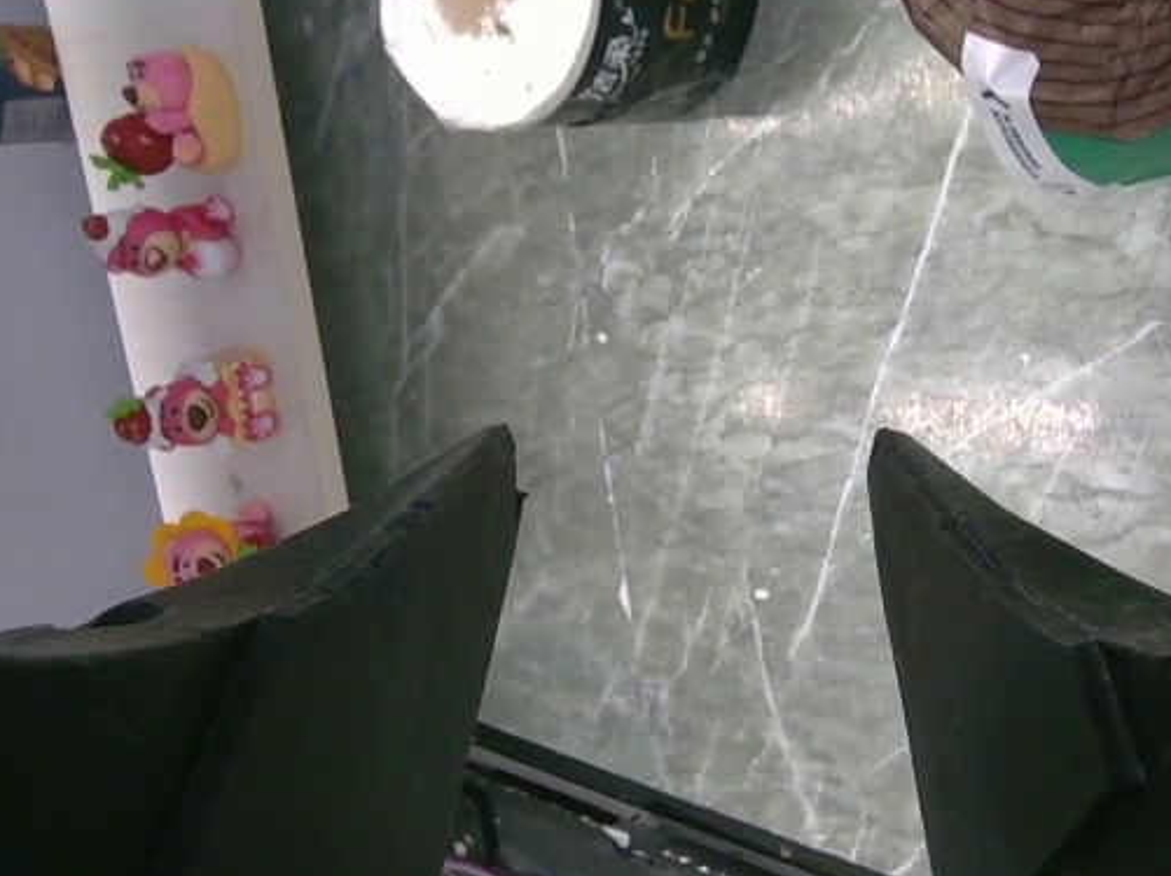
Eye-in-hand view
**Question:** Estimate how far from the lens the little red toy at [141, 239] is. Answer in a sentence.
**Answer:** The range from the camera to the little red toy at [141, 239] is 45.2 centimeters.

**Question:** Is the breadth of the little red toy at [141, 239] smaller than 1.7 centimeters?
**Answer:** nope

